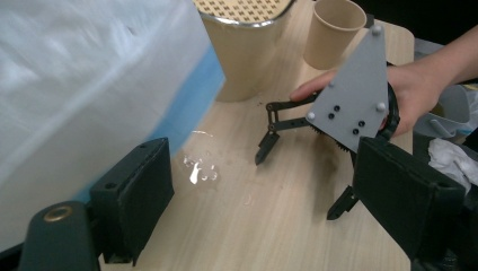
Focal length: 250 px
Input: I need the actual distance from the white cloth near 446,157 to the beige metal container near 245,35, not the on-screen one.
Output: Approximately 35.5 cm.
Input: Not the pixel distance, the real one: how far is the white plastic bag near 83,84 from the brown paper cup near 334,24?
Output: 38.9 cm
